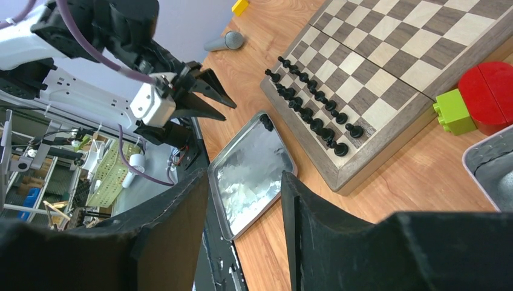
Side of the board @ (383, 54) with respect to the end effector: left or right?
right
What about the green block, within 15 centimetres of the jaw tips? Reply YES or NO.
NO
How far would the fingers have to move in a straight line to touch the silver tray @ (246, 168)?
approx. 33.6 centimetres
Along the line the hand is pointing, how far ahead of the fingertips does the board @ (383, 54) lie?
approx. 21.2 centimetres
